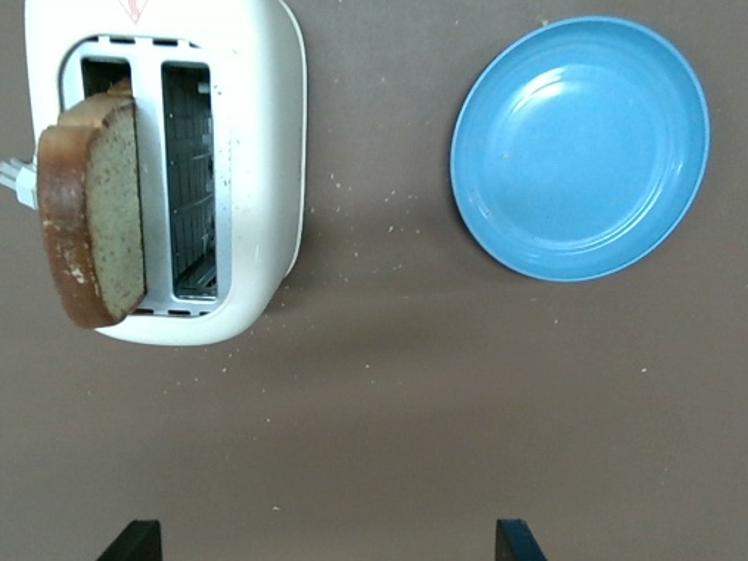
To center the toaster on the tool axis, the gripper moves 7.1 cm to the left and 18.8 cm up.
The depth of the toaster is 29.1 cm.
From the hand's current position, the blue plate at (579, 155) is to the right.
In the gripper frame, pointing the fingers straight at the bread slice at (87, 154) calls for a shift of 10.9 cm to the left and 12.4 cm up.
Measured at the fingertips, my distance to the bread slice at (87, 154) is 18.8 cm.
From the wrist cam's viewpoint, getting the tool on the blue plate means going up.
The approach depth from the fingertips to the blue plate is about 31.0 cm.
